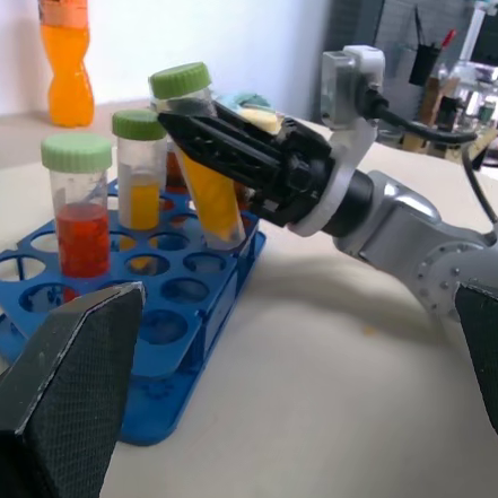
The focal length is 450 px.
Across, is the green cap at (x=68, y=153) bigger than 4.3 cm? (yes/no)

No

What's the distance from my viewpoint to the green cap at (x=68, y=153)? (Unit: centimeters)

Around 20.9 cm

